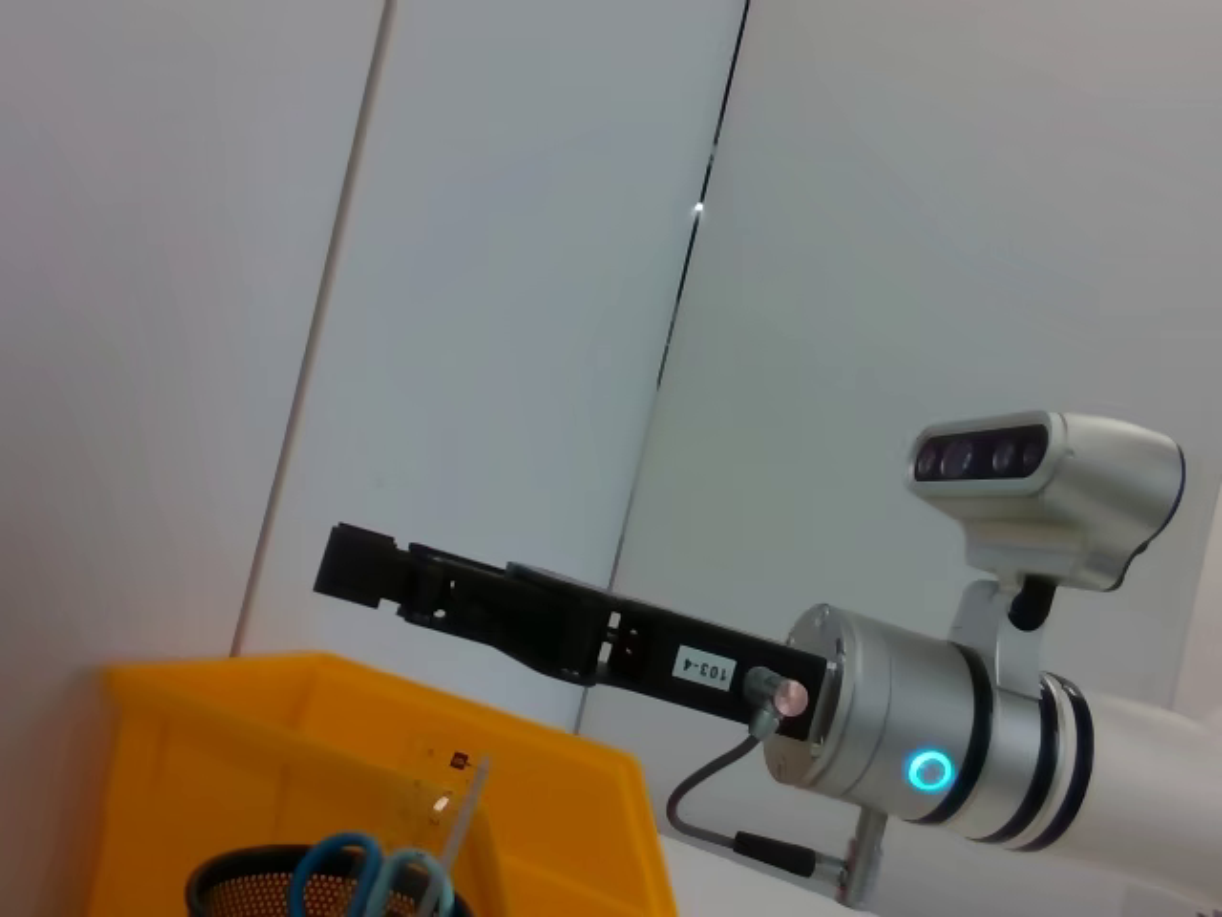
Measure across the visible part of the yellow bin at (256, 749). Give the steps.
True size ≈ 22.2 cm
Edge pixels: (109, 785), (642, 785)
Size in pixels = 642 - 109 = 533 px
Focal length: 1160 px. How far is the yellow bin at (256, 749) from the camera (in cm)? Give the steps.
Distance from the camera = focal length × true size / size in pixels = 1160 × 22.2 / 533 = 48.3 cm
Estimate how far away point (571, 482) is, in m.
0.82
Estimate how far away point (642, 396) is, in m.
0.88
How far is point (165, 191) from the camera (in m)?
0.46
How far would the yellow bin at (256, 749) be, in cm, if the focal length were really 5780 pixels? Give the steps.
Distance from the camera = focal length × true size / size in pixels = 5780 × 22.2 / 533 = 240.7 cm
